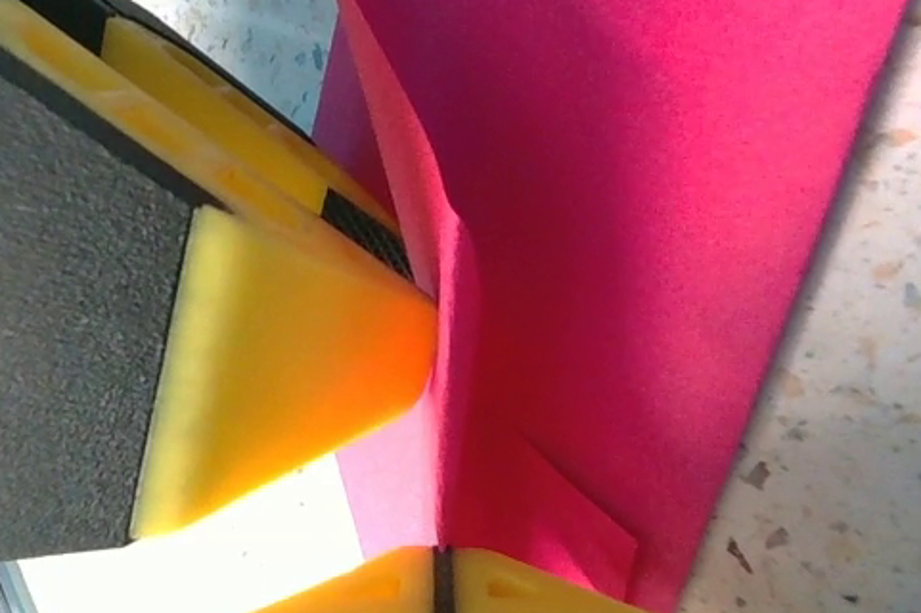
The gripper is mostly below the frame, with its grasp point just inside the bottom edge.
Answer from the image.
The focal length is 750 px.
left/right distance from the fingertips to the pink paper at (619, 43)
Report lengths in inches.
right 0.8 inches
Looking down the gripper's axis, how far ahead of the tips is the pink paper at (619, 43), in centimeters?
about 2.9 centimeters
